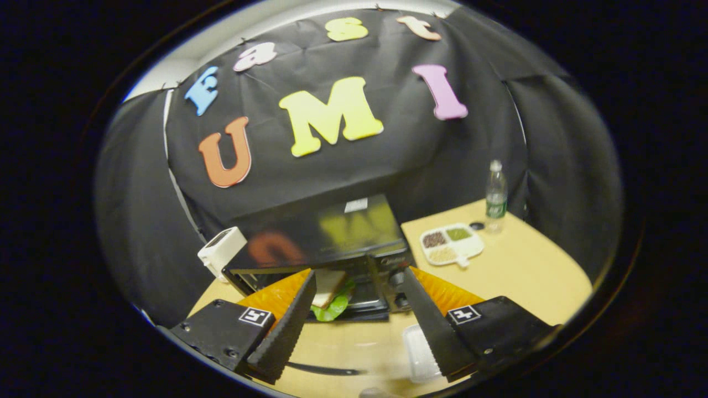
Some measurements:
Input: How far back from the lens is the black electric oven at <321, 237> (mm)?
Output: 310 mm
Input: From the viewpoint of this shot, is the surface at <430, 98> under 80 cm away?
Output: Yes
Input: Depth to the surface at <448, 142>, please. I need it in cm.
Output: 56.9 cm
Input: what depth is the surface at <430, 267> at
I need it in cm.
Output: 39.0 cm
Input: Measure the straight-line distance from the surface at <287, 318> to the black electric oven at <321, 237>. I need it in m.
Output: 0.239 m
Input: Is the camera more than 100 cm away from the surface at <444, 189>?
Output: No
